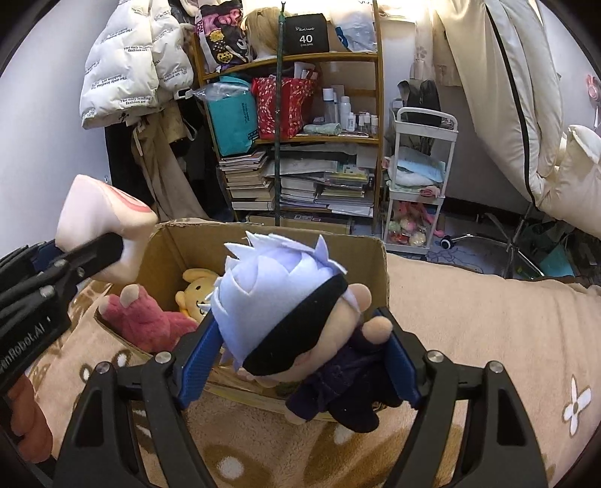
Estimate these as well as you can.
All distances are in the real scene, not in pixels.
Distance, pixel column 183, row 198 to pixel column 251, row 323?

Approx. 1.068 metres.

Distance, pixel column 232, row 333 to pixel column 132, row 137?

Approx. 1.029 metres.

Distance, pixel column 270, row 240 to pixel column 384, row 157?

Approx. 0.777 metres.

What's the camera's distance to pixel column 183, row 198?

Approx. 0.976 metres.

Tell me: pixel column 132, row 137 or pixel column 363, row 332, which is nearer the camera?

Pixel column 363, row 332.

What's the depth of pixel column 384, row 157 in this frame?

Approx. 0.739 metres.

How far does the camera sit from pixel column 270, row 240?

Approx. 0.105 metres.

